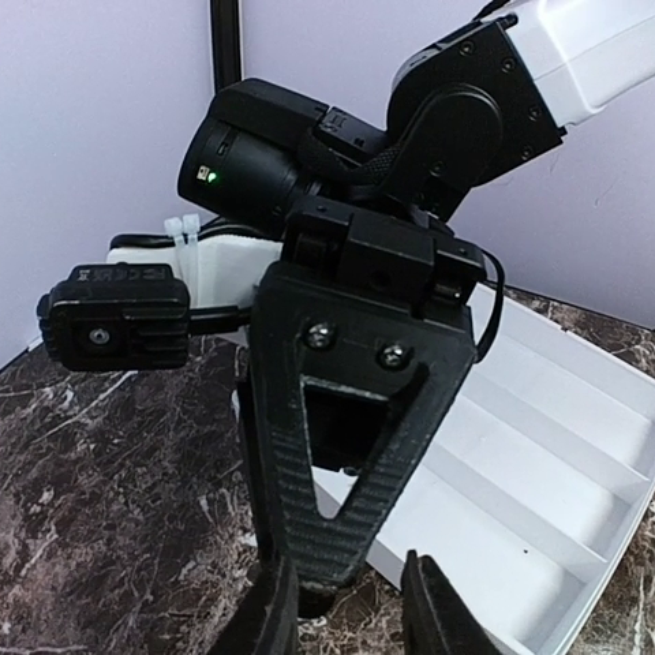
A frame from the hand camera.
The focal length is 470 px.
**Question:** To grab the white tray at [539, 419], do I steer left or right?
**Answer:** right

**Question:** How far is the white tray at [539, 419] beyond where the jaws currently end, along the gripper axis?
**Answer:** roughly 8.4 inches

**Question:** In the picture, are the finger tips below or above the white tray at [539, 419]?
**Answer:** below

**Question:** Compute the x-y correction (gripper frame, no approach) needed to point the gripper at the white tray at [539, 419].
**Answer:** 5.9 inches right, 4.4 inches down

